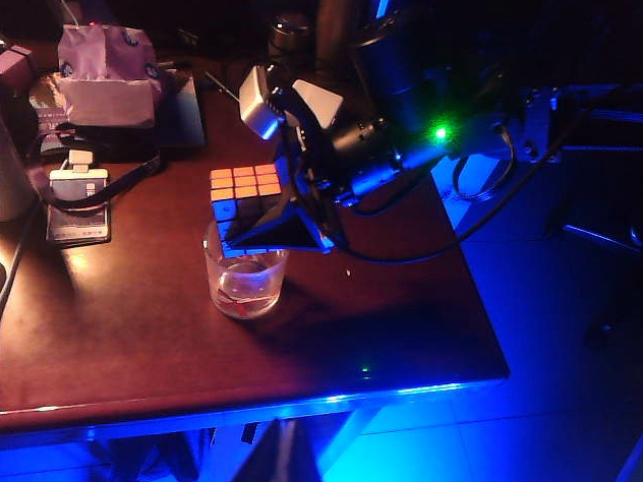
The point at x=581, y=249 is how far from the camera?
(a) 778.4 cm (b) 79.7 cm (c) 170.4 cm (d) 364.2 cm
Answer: (c)
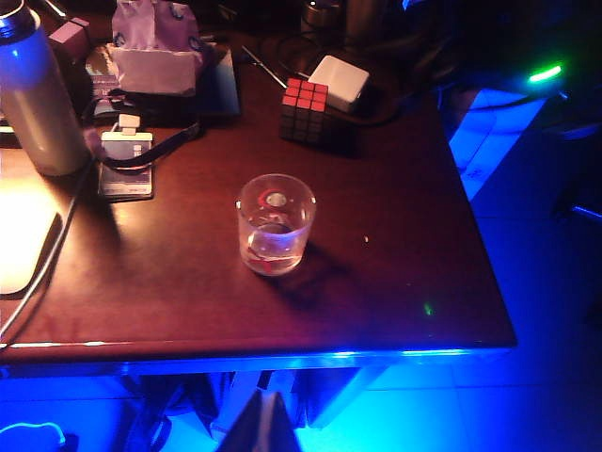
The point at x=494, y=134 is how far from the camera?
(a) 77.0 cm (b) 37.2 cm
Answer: (a)
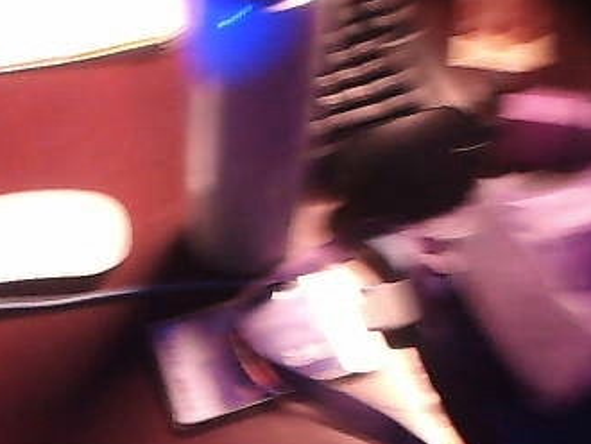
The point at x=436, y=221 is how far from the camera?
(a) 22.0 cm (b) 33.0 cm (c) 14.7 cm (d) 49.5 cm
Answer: (d)
